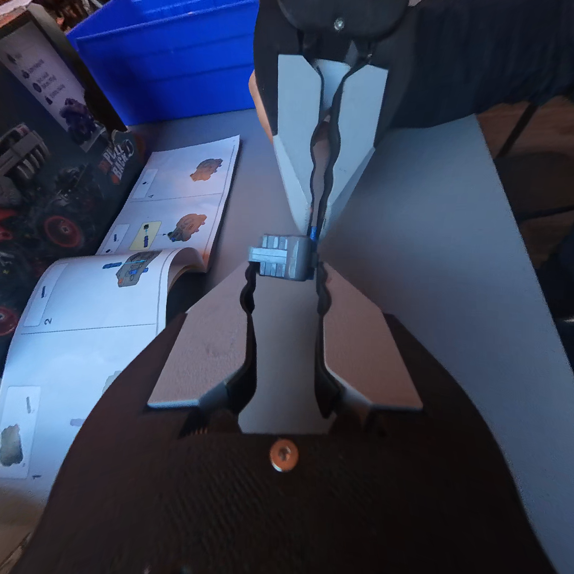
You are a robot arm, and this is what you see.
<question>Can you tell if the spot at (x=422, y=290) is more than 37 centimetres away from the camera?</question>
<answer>No</answer>
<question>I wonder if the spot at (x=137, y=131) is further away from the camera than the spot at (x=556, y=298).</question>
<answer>Yes</answer>
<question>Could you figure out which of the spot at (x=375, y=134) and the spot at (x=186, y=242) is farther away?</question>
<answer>The spot at (x=186, y=242)</answer>
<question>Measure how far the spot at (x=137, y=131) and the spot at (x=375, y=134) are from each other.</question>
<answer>38.7 centimetres</answer>
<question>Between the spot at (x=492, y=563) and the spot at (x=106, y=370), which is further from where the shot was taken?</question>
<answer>The spot at (x=106, y=370)</answer>
